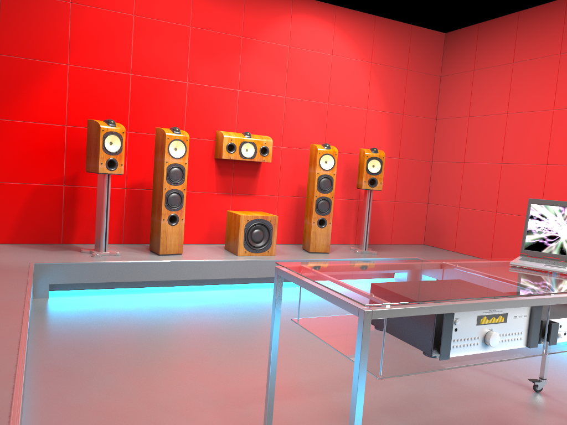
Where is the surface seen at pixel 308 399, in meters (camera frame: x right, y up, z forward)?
(0.11, -0.84, 2.22)

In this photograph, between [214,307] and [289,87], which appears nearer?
[214,307]

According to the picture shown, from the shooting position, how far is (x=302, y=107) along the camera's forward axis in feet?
16.5

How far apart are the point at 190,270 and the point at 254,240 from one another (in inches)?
26.3

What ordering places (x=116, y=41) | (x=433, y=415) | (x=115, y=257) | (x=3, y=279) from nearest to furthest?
(x=433, y=415)
(x=3, y=279)
(x=115, y=257)
(x=116, y=41)

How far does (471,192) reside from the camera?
5.31m

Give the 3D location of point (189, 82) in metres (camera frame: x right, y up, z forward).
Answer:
(-0.87, 1.19, 4.50)

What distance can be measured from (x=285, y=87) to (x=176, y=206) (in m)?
1.75

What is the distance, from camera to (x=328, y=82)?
5.13 meters

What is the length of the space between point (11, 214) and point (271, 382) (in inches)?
124

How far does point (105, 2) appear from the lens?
4123 mm

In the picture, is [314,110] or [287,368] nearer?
[287,368]

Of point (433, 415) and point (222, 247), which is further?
point (222, 247)

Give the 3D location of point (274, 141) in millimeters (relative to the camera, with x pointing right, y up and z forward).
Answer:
(-92, 710, 4936)

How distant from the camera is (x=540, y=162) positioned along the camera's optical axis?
4.59 metres

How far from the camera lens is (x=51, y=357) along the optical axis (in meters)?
2.46

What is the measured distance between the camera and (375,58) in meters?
5.35

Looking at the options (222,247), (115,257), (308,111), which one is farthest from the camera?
(308,111)

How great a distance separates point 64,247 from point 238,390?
8.07 feet

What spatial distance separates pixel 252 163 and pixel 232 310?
1.81 metres

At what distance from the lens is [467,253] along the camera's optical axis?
5341 mm

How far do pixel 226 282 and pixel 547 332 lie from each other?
115 inches

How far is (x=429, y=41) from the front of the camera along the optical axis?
18.5ft
